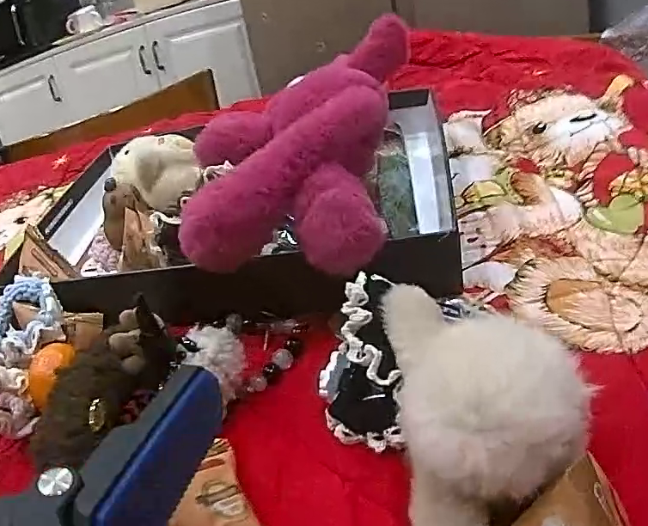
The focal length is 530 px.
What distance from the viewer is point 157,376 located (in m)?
0.228

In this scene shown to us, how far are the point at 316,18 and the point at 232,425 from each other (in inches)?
48.11

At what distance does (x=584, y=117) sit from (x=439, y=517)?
0.315 m

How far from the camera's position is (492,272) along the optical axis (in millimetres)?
268

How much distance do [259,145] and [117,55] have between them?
1.761 metres

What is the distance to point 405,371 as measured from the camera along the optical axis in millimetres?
167

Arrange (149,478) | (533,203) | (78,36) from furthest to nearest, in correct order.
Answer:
(78,36) > (533,203) > (149,478)

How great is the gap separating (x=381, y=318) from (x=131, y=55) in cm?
187.9

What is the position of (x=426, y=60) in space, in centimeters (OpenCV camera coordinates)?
(10.8, -22.2, 54.2)

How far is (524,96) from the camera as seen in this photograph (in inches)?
15.89

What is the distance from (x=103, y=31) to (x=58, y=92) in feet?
1.078

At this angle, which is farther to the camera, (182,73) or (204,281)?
(182,73)

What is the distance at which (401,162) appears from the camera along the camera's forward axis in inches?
14.74

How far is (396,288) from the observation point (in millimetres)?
199

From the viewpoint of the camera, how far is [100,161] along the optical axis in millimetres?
463

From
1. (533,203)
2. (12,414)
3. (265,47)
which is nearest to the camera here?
(12,414)

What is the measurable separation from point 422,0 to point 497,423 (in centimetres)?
127.0

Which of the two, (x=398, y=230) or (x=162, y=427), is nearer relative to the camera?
(x=162, y=427)

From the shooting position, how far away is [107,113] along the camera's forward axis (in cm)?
78.3

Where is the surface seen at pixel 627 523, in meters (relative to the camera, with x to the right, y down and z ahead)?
(0.098, 0.094, 0.144)

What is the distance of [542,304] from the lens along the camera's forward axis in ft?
0.789

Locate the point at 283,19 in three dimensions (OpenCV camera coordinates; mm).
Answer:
(-126, -614, 1254)

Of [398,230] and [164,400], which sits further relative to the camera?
[398,230]
